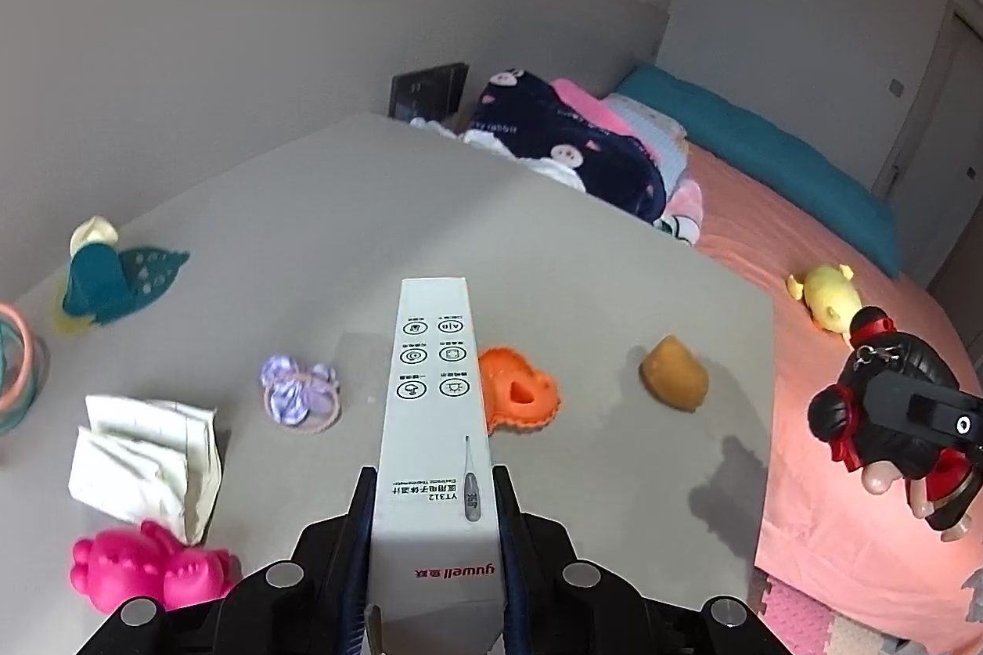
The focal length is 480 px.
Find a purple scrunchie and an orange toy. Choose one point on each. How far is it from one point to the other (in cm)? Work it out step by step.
Purple scrunchie: at (297, 395), depth ≈ 22.8 cm
Orange toy: at (522, 398), depth ≈ 24.1 cm
Gap in the image plane ≈ 11.1 cm
Depth gap = 24.1 - 22.8 = 1.3 cm
Total distance = √(gap in the image plane² + depth gap²) = √(11.1² + 1.3²) = 11.2 cm
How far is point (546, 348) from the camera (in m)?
0.293
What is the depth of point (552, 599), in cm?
7.4
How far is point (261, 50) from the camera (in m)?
0.332
